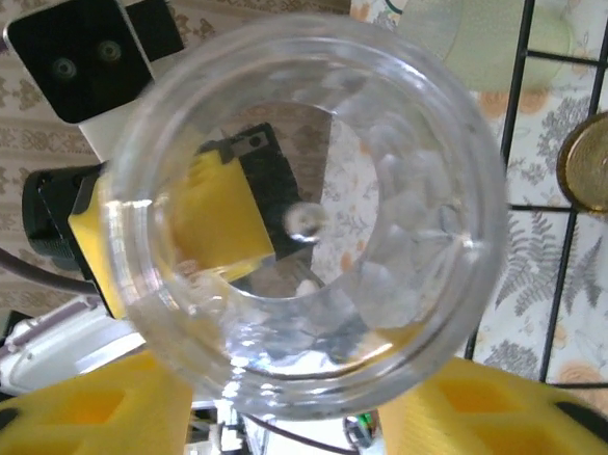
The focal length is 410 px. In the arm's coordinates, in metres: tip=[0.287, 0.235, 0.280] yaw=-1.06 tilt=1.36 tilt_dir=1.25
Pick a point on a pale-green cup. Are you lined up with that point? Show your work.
Pale-green cup: pixel (483, 29)
Going straight down, the gripper lands: right of the image
Error right in the image ≈ -0.061 m
Error up in the image ≈ 0.203 m
Image right, in the arm's axes = (cos(yaw), sin(yaw)) = (cos(-1.06), sin(-1.06)) = (0.489, -0.872)
Image up, in the arm's axes = (-sin(yaw), cos(yaw)) = (0.872, 0.489)
Move = error right × image right + error up × image up = -0.061 × (0.489, -0.872) + 0.203 × (0.872, 0.489) = (0.147, 0.152) m
New position = tip + move = (0.287, 0.235) + (0.147, 0.152) = (0.434, 0.387) m
Length of the move = √(0.147² + 0.152²) = 0.211 m
Lined up (within 0.02 m)? 0.211 ≥ 0.02, so no
